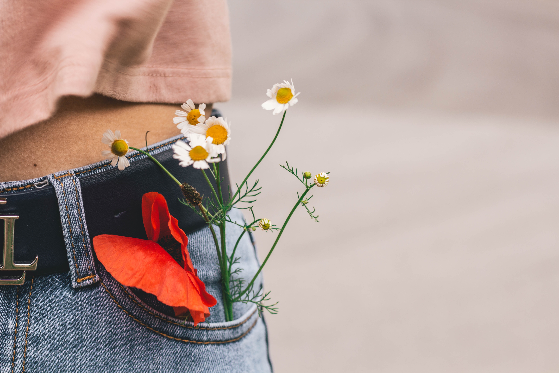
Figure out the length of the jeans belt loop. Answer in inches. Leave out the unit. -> 2.2
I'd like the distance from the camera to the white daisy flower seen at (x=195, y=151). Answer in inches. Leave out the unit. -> 8.8
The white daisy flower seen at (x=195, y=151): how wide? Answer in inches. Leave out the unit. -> 0.8
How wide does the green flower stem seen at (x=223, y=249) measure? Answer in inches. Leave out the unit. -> 0.1
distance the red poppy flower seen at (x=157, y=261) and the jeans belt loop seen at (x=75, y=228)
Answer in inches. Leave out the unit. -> 1.7
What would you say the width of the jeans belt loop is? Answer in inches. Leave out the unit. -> 0.5
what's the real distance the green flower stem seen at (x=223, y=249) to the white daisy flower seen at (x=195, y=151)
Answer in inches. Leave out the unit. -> 2.3
